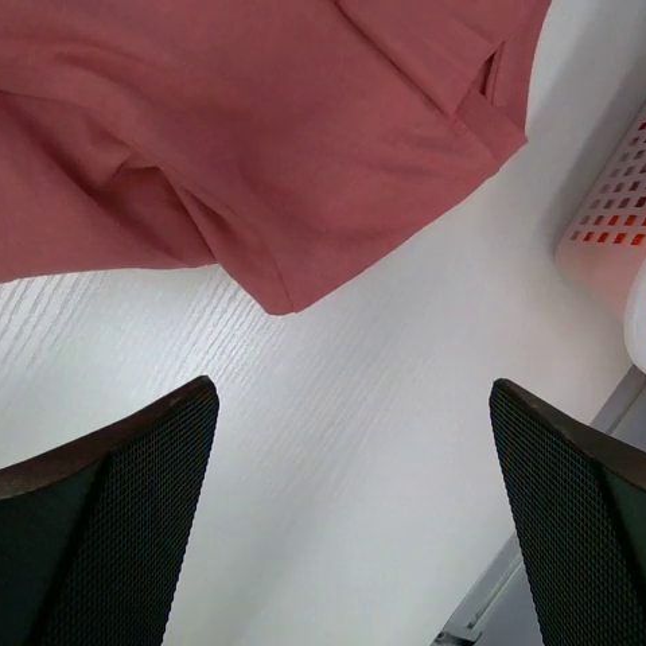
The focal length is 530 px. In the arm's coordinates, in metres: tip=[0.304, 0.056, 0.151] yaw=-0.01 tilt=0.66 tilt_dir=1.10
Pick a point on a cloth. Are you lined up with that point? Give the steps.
Cloth: at (275, 140)
Going straight down, the gripper lands at: (275, 294)
Gap right in the image ≈ 0.004 m
Gap up in the image ≈ 0.070 m
Image right, in the arm's axes = (cos(yaw), sin(yaw)) = (cos(-0.01), sin(-0.01)) = (1.000, -0.010)
Image up, in the arm's axes = (-sin(yaw), cos(yaw)) = (0.010, 1.000)
Move = gap right · image right + gap up · image up = 0.004 · (1.000, -0.010) + 0.070 · (0.010, 1.000) = (0.005, 0.070) m
Target = tip + move = (0.304, 0.056) + (0.005, 0.070) = (0.309, 0.126) m
Length of the move = √(0.005² + 0.070²) = 0.070 m
Lined up (within 0.02 m)? 0.070 ≥ 0.02, so no
